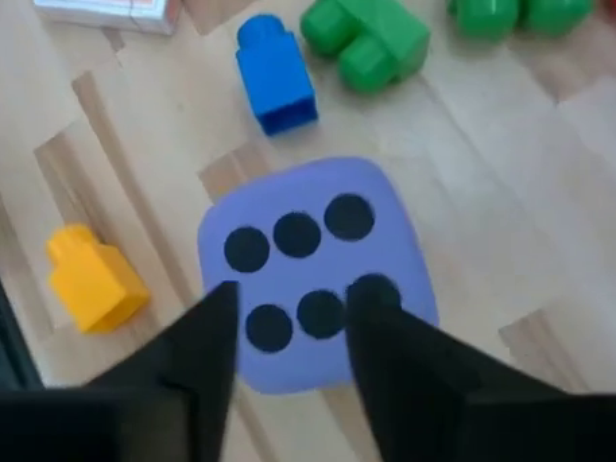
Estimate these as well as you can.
Of the yellow brick near (93, 278) and the purple die near (316, 270), the one the claw is nearest to is the purple die.
The blue brick near (275, 78) lies roughly 14.3 centimetres from the fingertips.
